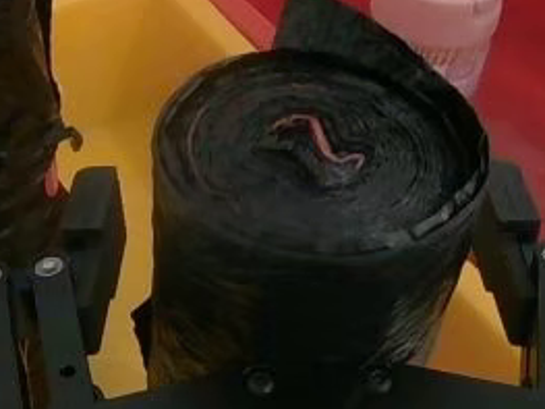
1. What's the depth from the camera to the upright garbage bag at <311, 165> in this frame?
around 4.9 inches
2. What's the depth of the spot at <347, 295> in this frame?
around 4.6 inches
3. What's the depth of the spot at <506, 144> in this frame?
around 14.7 inches
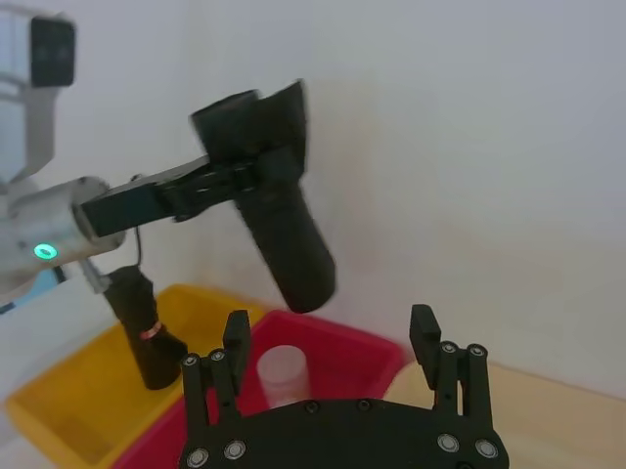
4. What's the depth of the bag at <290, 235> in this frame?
around 10.1 inches
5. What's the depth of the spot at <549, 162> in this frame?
around 10.7 inches
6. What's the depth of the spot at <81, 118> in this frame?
around 22.5 inches
